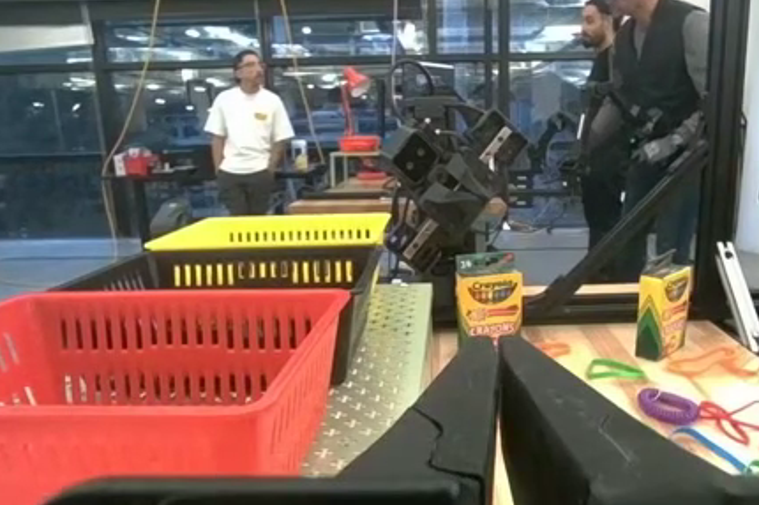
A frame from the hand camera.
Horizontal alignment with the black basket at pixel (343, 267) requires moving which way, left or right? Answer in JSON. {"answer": "left"}
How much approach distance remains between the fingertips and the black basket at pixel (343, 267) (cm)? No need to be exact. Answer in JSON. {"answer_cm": 25}
